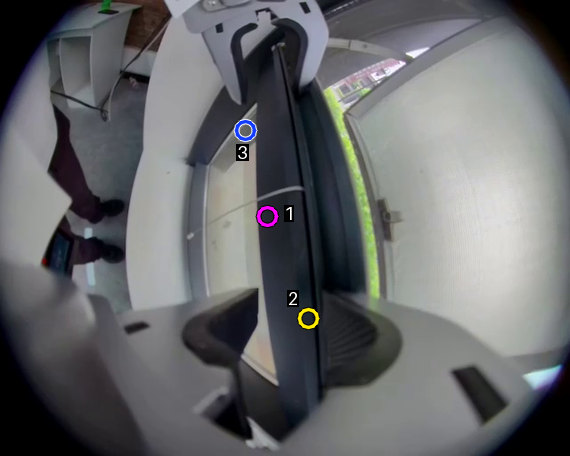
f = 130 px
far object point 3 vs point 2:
point 3
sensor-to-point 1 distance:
5.9 inches
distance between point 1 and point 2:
4.5 inches
